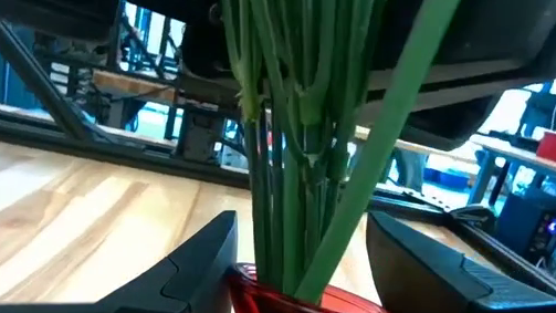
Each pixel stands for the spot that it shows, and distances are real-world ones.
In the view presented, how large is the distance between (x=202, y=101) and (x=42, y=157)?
0.192 m

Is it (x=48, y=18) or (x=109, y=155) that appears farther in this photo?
(x=109, y=155)

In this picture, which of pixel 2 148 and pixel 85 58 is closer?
pixel 2 148

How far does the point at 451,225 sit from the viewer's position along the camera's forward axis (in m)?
0.495

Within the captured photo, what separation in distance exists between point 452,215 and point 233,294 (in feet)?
1.588

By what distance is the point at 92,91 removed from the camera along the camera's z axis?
1.497 meters

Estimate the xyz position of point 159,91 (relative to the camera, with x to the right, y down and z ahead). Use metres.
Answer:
(-0.467, -0.257, 1.428)

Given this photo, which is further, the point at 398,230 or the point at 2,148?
the point at 2,148

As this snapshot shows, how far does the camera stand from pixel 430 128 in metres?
0.157

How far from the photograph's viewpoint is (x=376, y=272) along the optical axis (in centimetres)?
9.8

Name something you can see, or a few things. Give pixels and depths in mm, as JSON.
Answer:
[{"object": "red vase", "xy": [306, 312], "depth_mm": 75}]

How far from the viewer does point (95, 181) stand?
373 millimetres

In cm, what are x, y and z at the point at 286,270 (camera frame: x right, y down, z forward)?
(0.2, 2.8, 8.7)

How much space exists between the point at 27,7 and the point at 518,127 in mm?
4023

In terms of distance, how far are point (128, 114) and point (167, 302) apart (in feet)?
5.218

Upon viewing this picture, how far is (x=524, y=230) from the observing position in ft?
9.140

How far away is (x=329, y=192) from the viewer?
3.21 inches

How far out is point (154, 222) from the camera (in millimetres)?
317
